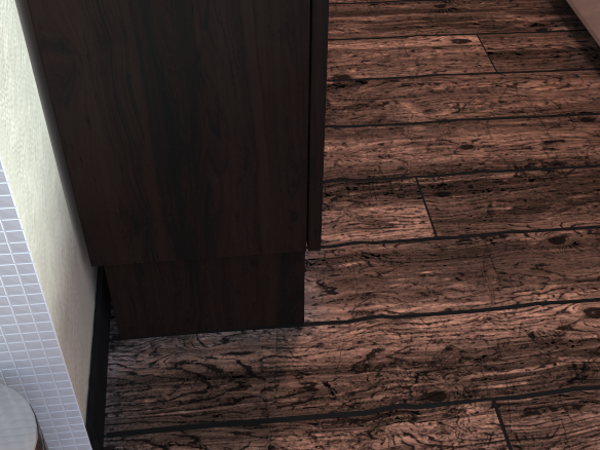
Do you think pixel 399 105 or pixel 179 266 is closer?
pixel 179 266

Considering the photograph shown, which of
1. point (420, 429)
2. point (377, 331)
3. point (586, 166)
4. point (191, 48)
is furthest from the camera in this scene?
point (586, 166)

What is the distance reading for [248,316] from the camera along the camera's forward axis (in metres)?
1.61

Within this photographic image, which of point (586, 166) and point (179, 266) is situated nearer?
point (179, 266)

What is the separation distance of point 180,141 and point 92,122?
0.39 ft

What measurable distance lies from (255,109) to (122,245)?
1.08 ft

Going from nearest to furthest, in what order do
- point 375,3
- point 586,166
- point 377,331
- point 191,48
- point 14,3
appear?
point 14,3 → point 191,48 → point 377,331 → point 586,166 → point 375,3

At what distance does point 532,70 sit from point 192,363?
4.12ft

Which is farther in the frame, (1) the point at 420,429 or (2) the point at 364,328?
(2) the point at 364,328

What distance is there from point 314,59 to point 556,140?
1.05m

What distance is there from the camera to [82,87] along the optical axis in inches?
47.3

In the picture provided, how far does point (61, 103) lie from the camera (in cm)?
122

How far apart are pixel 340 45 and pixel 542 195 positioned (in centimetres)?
76

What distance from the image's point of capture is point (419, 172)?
6.51 ft

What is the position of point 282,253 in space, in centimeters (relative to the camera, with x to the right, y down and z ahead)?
(-3, 5, 150)

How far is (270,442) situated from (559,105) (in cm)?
119

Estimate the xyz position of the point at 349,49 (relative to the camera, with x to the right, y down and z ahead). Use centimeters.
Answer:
(13, -46, 239)

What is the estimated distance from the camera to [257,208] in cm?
139

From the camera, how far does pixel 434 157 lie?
2025 mm

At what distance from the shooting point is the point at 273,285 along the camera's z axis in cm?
156

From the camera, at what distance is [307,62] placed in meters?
1.21

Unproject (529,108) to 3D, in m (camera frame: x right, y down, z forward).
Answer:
(0.56, -0.28, 2.18)

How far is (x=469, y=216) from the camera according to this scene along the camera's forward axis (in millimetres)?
1871
